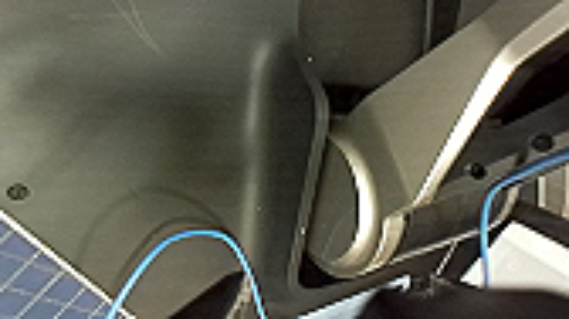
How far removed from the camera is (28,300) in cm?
52.8

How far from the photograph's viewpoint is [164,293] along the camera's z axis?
23.9cm

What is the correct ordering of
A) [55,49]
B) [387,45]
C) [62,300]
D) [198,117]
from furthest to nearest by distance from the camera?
[62,300]
[387,45]
[198,117]
[55,49]

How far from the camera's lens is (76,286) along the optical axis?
21.96 inches

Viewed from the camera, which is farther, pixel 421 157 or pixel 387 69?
pixel 387 69

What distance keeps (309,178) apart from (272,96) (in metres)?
0.066

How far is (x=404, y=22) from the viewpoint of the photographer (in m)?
0.316

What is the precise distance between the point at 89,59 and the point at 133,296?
6.59 inches

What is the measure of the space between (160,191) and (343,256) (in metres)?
0.139

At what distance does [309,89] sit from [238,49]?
5.8 centimetres

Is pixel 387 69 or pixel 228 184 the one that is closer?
pixel 228 184

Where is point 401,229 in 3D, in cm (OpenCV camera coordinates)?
(8.1, 4.1, 20.1)

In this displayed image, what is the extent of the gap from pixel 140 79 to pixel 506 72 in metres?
0.200

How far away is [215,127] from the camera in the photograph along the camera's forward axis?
220mm

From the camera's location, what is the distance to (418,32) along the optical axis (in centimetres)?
32.6

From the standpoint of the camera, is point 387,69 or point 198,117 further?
point 387,69

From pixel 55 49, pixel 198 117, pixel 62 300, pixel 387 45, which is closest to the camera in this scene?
pixel 55 49

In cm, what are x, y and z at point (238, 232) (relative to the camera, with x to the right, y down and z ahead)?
(-3.5, 5.5, 26.0)

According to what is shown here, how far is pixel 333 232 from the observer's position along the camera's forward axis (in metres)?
0.227

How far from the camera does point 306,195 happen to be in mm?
226

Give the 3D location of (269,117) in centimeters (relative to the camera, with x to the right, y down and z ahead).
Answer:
(-0.8, -3.8, 22.7)

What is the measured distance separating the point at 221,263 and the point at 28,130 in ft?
0.534

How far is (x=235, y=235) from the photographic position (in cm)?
25.9
